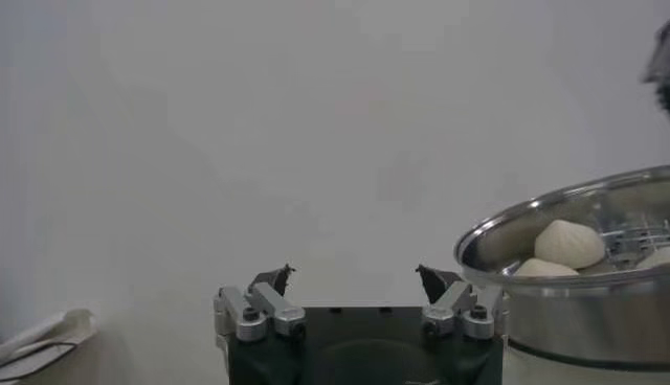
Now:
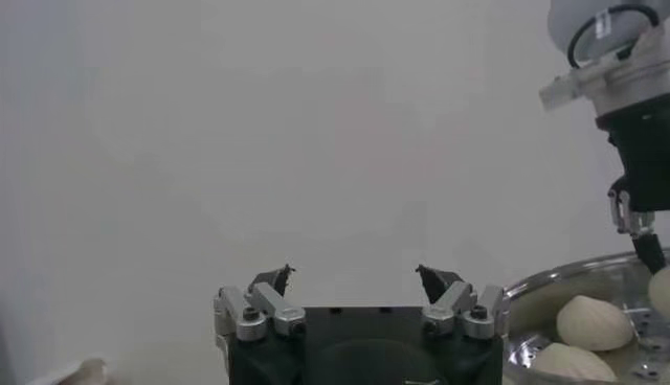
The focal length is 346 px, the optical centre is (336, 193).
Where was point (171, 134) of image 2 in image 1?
[142, 78]
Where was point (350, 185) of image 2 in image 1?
[332, 128]
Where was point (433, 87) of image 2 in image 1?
[416, 23]
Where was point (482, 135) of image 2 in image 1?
[465, 74]
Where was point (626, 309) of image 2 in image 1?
[601, 232]
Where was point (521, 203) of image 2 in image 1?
[504, 143]
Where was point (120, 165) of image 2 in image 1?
[91, 113]
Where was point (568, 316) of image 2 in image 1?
[546, 239]
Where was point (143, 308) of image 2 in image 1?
[127, 258]
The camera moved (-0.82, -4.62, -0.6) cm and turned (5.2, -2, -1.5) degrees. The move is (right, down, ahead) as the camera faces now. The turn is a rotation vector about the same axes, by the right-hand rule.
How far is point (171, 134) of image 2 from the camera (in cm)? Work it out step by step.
Same point in image 1: (142, 78)
Lens distortion: small
Corrected for the turn = (142, 78) rotated by (-5.2, 2, 1.5) degrees = (165, 109)
Disparity in y = 109 - 134 = -25 px
Pixels from centre = 109 - 193 = -84 px
Depth = (focal length * move down - pixels from centre * move ahead) / disparity = (346 * (-4.62) - (-84) * (-0.6)) / (-25) = (-1598.52 - 50.4) / (-25) = -1648.92 / (-25) = 66.0 cm
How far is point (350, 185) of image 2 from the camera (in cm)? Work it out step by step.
Same point in image 1: (332, 128)
Lens distortion: small
Corrected for the turn = (332, 128) rotated by (-5.2, 2, 1.5) degrees = (345, 160)
Disparity in y = 160 - 185 = -25 px
Pixels from centre = 160 - 193 = -33 px
Depth = (focal length * move down - pixels from centre * move ahead) / disparity = (346 * (-4.62) - (-33) * (-0.6)) / (-25) = (-1598.52 - 19.8) / (-25) = -1618.32 / (-25) = 64.7 cm
